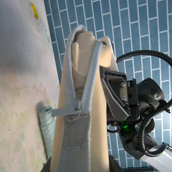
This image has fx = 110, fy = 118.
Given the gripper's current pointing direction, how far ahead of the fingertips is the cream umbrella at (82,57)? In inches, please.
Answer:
2.2
